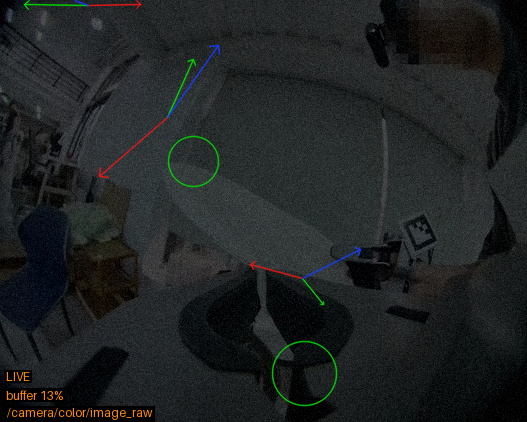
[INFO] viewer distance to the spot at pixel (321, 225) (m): 0.940
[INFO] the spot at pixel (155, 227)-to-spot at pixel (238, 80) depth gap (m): 0.146
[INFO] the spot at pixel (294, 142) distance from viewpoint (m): 0.976
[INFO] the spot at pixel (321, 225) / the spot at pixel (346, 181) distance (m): 0.382
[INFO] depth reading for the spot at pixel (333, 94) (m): 0.962
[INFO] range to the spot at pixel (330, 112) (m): 0.960
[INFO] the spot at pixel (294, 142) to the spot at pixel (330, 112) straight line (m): 0.467
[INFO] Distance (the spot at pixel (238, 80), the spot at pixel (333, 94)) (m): 0.953
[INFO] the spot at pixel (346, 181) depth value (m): 0.936
